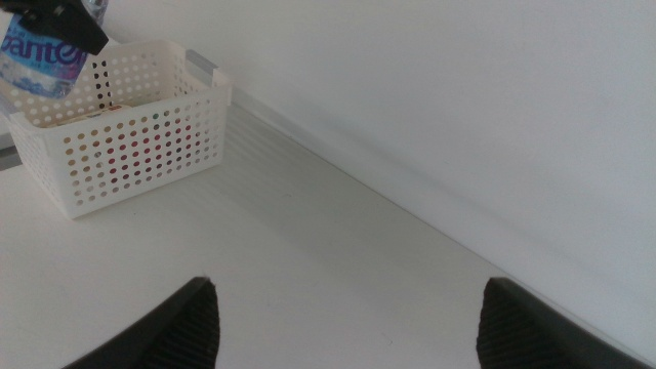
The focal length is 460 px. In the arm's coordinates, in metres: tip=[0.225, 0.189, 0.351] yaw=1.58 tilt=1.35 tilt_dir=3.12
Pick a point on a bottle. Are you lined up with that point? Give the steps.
Bottle: at (42, 62)
Spot straight below the gripper: below the image
Gap right in the image ≈ -0.253 m
Gap up in the image ≈ 0.321 m
Image right, in the arm's axes = (cos(yaw), sin(yaw)) = (cos(1.58), sin(1.58)) = (-0.009, 1.000)
Image up, in the arm's axes = (-sin(yaw), cos(yaw)) = (-1.000, -0.009)
Move = gap right × image right + gap up × image up = -0.253 × (-0.009, 1.000) + 0.321 × (-1.000, -0.009) = (-0.319, -0.256) m
Target = tip + move = (0.225, 0.189) + (-0.319, -0.256) = (-0.094, -0.067) m
Distance to move = √((-0.319)² + (-0.256)²) = 0.409 m
Lined up (within 0.02 m)? 0.409 ≥ 0.02, so no
